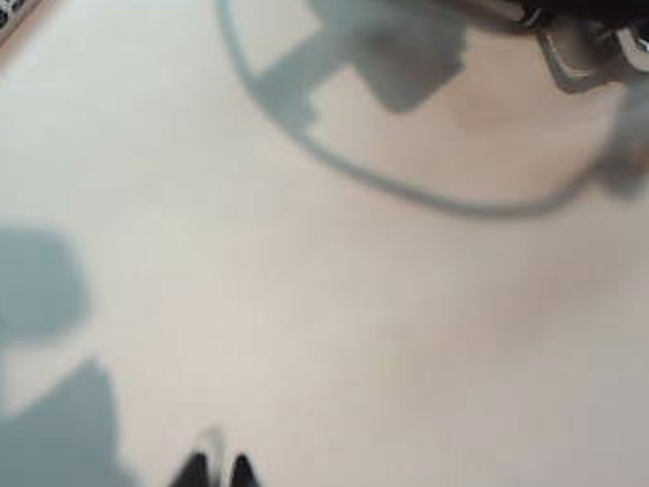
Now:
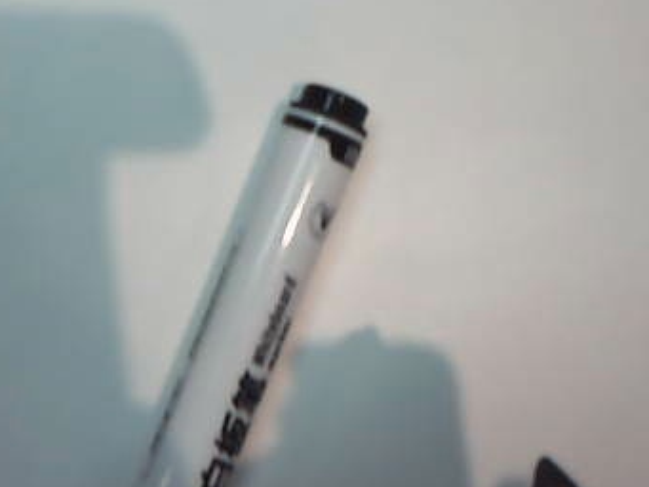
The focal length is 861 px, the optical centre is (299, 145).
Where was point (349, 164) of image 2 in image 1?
out of view
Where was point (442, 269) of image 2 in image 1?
[155, 3]
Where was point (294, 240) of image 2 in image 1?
out of view
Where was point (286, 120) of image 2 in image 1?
out of view
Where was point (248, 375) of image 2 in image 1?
out of view
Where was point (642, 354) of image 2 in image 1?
[275, 92]
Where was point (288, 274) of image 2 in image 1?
out of view
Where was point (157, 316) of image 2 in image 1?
out of view
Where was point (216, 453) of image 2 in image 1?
out of view
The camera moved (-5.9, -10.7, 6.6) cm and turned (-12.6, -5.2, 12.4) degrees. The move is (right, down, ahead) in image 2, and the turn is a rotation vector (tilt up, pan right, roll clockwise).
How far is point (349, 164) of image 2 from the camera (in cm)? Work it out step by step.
Match in image 1: out of view, so can't triangulate
Depth by eye ≈ 15.2 cm
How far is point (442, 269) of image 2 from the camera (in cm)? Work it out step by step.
Match in image 1: (155, 3)
Lens distortion: small
Without the rotation = (155, 3) rotated by (12.6, 5.2, -12.4) degrees = (179, -169)
Parallax in y = -169 - 269 = -438 px
Pixels from centre = -169 - 145 = -314 px
Depth = (focal length × move down - pixels from centre × move ahead) / parallax = (861 × (-10.7) - (-314) × 6.6) / (-438) = (-9212.7 - (-2072.4)) / (-438) = -7140.3 / (-438) = 16.3 cm
